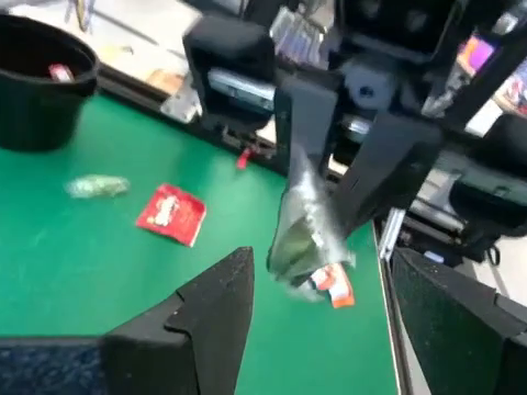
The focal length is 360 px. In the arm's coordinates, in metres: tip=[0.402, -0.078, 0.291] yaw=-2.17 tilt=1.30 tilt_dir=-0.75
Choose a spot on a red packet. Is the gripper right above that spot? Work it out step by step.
Red packet: at (171, 217)
Going straight down, the gripper lands: below the picture
Error right in the picture ≈ -0.049 m
Error up in the picture ≈ 0.280 m
Picture right, in the arm's axes = (cos(yaw), sin(yaw)) = (cos(-2.17), sin(-2.17)) = (-0.564, -0.826)
Picture up, in the arm's axes = (-sin(yaw), cos(yaw)) = (0.826, -0.564)
Move = error right × picture right + error up × picture up = -0.049 × (-0.564, -0.826) + 0.280 × (0.826, -0.564) = (0.259, -0.117) m
New position = tip + move = (0.402, -0.078) + (0.259, -0.117) = (0.661, -0.195) m
Length of the move = √(0.259² + (-0.117)²) = 0.284 m
Lined up (within 0.02 m)? 0.284 ≥ 0.02, so no
